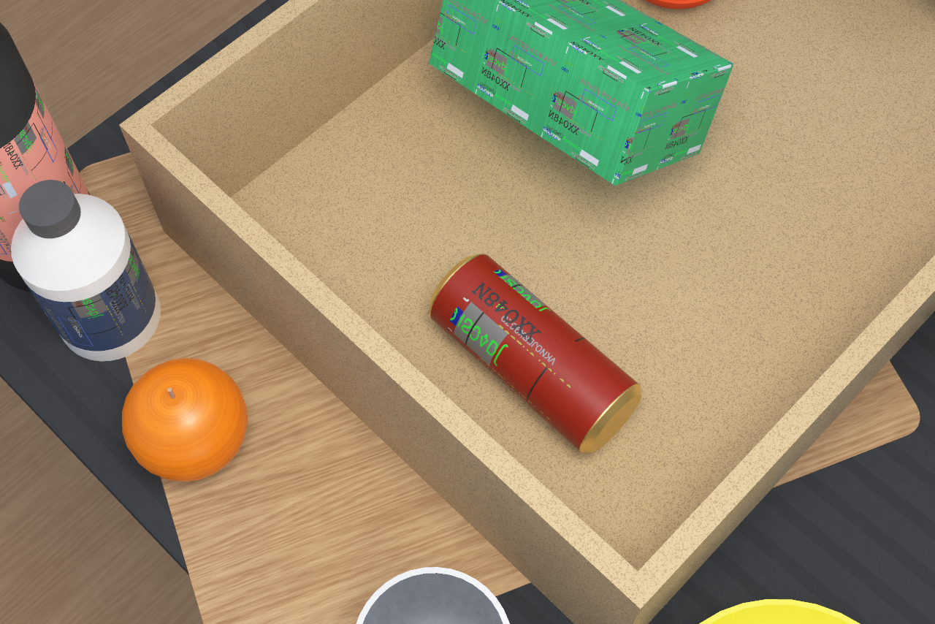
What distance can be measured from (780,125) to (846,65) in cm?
7.5

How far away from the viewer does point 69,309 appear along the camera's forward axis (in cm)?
71.5

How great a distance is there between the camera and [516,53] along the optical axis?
746mm

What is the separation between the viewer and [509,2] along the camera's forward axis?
0.743 metres

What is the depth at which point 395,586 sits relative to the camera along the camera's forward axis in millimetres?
615

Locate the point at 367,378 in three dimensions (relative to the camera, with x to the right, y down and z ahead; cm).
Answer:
(-5.5, 3.6, 67.9)

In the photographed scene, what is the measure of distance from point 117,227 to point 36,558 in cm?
84.6

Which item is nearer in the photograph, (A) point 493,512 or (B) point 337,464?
(A) point 493,512

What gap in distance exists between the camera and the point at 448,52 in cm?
78.4

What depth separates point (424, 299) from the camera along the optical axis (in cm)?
79.6

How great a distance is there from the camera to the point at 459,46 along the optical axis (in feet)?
2.547

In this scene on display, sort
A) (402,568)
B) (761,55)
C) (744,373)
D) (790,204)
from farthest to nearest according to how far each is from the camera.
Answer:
(761,55) > (790,204) > (744,373) > (402,568)

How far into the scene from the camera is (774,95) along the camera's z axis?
87.1 centimetres

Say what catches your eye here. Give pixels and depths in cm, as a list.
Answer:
- box [586, 78]: 71.4 cm
- can [535, 352]: 72.1 cm

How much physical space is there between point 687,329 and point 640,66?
0.175 metres

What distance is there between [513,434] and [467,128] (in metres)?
0.230

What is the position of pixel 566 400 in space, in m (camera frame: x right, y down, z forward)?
(0.057, 0.051, 0.712)

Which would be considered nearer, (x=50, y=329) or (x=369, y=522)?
(x=369, y=522)
